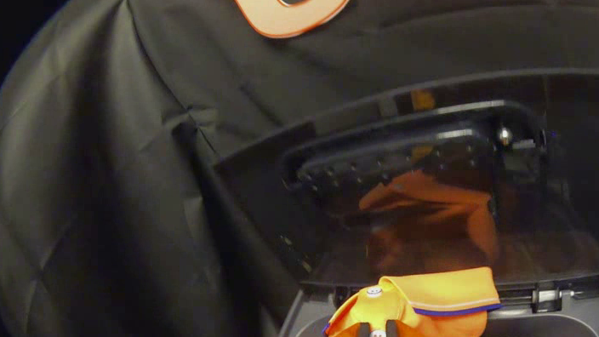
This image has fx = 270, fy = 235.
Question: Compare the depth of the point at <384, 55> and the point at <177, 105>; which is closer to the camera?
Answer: point at <384, 55>

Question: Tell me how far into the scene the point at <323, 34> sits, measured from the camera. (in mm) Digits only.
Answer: 525

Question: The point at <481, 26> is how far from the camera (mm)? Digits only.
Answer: 356

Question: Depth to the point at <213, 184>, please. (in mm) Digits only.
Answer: 792

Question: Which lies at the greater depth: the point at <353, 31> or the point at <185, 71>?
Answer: point at <185, 71>

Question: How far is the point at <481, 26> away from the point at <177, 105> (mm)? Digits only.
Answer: 793

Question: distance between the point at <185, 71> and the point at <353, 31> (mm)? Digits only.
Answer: 532

